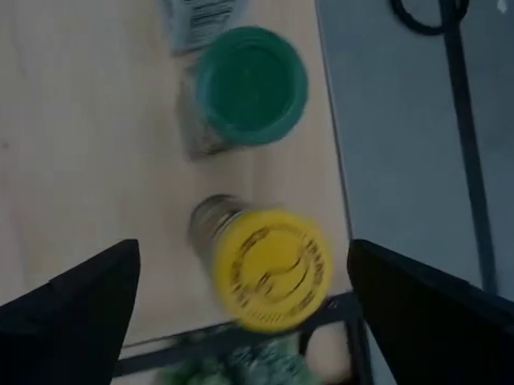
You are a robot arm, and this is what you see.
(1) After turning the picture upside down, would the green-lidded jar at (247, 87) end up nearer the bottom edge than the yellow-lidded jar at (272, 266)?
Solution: Yes.
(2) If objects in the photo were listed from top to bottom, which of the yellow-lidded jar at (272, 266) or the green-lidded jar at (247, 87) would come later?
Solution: The yellow-lidded jar.
